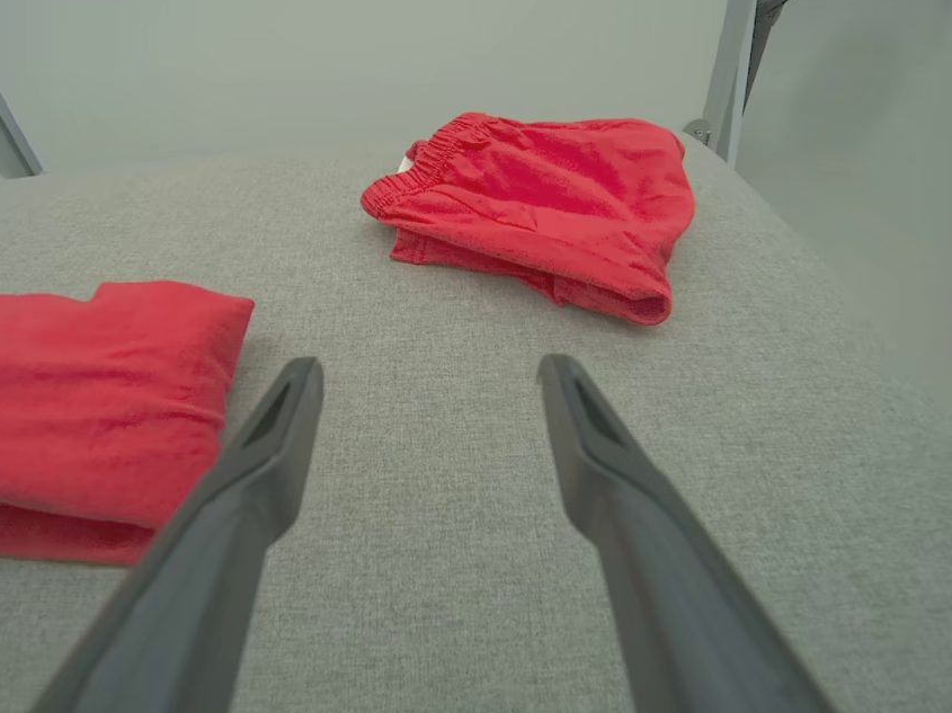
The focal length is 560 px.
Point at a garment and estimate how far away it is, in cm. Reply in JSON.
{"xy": [569, 235], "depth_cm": 25.7}
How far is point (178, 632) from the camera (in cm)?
6.1
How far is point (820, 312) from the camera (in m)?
0.258
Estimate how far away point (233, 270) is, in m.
0.312
